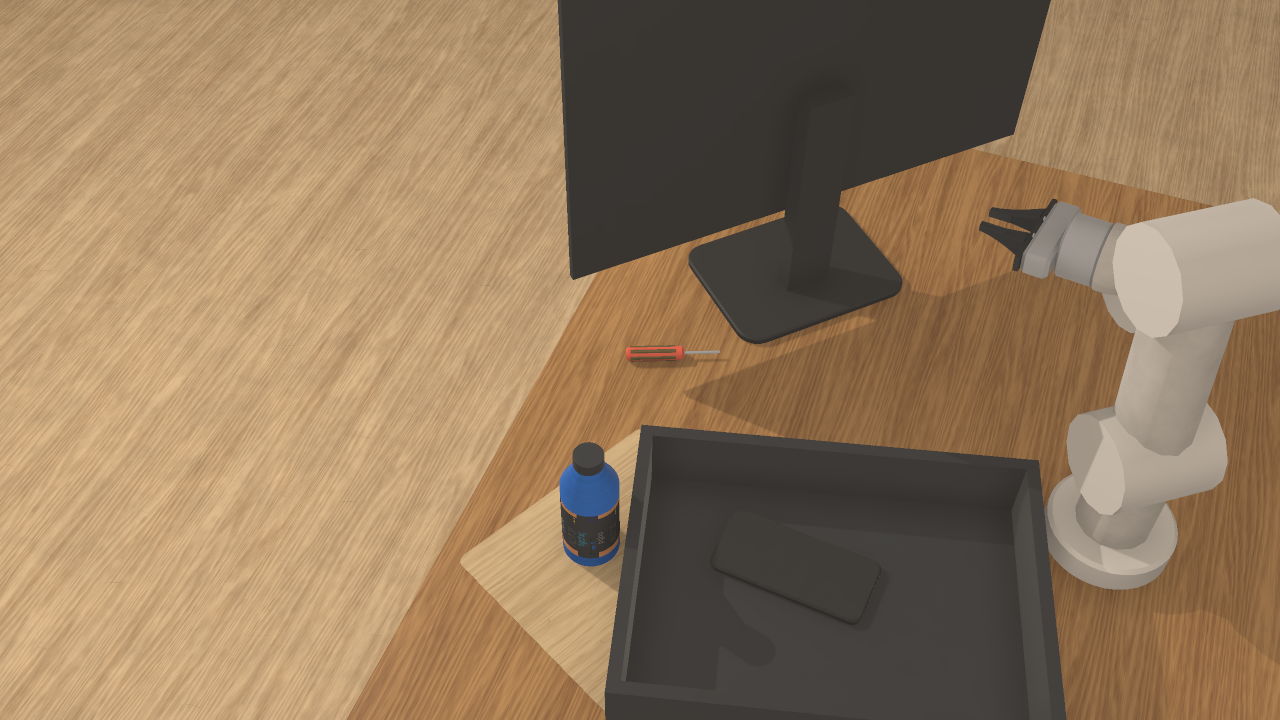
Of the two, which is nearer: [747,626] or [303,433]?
[747,626]

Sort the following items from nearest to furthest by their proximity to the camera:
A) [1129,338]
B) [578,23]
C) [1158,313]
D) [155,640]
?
[1158,313]
[578,23]
[1129,338]
[155,640]

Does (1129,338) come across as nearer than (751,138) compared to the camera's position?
No

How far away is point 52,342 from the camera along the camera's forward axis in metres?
2.596

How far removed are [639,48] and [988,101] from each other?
1.618ft

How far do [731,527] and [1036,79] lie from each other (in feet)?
7.023

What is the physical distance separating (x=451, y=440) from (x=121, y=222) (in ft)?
3.068

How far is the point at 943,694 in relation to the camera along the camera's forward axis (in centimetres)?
125.9

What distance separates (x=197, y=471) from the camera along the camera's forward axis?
2398mm

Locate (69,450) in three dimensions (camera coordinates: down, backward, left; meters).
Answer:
(0.163, -2.426, 1.026)

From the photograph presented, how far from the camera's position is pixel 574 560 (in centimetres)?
135.3

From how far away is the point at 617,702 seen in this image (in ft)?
3.908

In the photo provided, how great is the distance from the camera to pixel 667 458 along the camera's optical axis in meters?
1.392

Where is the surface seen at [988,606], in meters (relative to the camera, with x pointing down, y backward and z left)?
(0.242, -1.321, -0.341)

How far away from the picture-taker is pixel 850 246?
64.65 inches

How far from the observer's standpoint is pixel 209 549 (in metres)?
2.291

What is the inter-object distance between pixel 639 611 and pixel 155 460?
1400 mm
